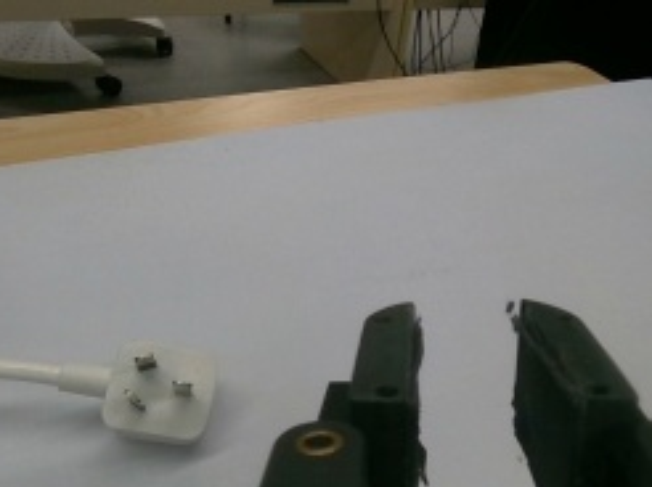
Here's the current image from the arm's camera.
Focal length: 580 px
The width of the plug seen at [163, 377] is 1.4 inches.
